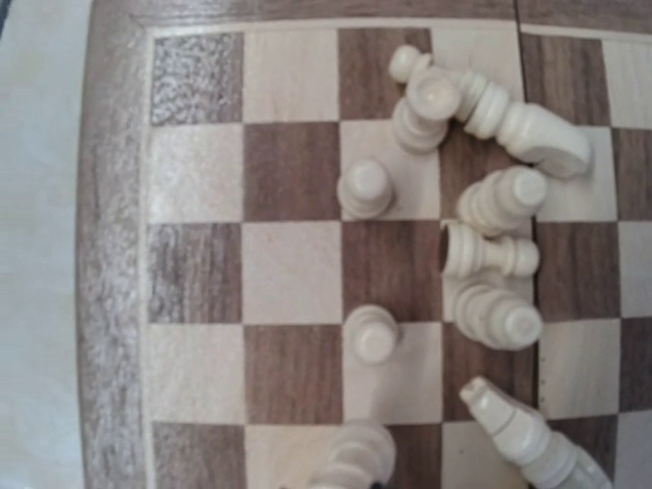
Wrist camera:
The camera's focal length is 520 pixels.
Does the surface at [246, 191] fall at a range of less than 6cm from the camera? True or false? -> false
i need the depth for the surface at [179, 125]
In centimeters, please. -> 15.7cm
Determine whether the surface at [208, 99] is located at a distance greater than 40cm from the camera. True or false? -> false
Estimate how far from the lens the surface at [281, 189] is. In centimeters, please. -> 15.5cm
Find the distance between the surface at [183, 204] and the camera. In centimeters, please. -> 15.5cm
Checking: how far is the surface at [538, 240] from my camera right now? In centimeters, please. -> 15.1cm
